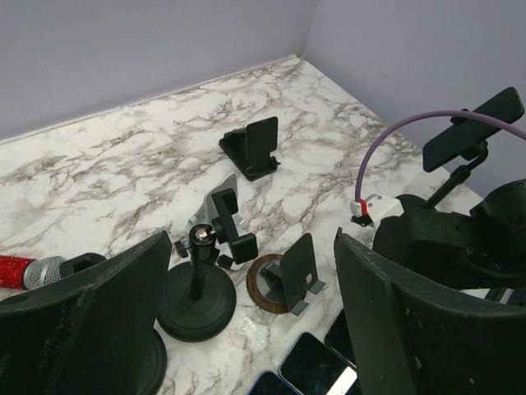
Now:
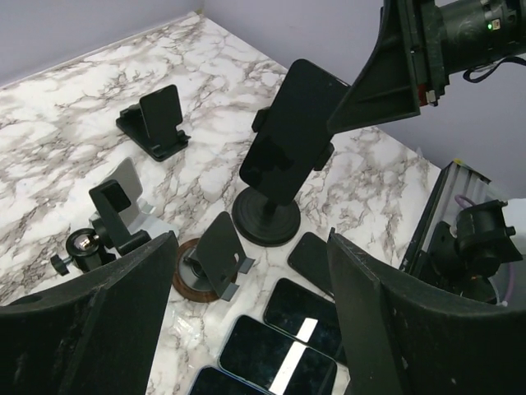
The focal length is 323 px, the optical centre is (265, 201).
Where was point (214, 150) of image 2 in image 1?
[298, 178]
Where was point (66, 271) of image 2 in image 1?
[186, 255]
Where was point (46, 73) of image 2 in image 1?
[170, 95]
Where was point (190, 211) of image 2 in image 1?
[271, 228]
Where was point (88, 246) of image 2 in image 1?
[205, 238]
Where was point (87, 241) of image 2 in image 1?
[205, 234]
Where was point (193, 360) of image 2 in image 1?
[256, 363]
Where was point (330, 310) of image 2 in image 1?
hidden
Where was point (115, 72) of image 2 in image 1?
[223, 100]
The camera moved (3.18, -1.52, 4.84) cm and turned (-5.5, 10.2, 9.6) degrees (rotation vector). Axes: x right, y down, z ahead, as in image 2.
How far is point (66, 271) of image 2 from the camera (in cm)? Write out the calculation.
Same point in image 1: (186, 255)
Lens distortion: small
Corrected for the turn = (186, 255) rotated by (5.5, -10.2, -9.6) degrees = (132, 244)
Shift in x = 132 − 66 = 66 px
Pixels from centre = 132 − 265 = -133 px
Depth = (focal length × move right − pixels from centre × move ahead) / shift = (323 × 3.18 − (-133) × 4.84) / 66 = (1027.14 − (-643.72)) / 66 = 1670.86 / 66 = 25.3 cm
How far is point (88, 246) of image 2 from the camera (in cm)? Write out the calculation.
Same point in image 1: (205, 238)
Lens distortion: small
Corrected for the turn = (205, 238) rotated by (5.5, -10.2, -9.6) degrees = (149, 223)
Shift in x = 149 − 88 = 61 px
Pixels from centre = 149 − 265 = -116 px
Depth = (focal length × move right − pixels from centre × move ahead) / shift = (323 × 3.18 − (-116) × 4.84) / 61 = (1027.14 − (-561.44)) / 61 = 1588.58 / 61 = 26.0 cm
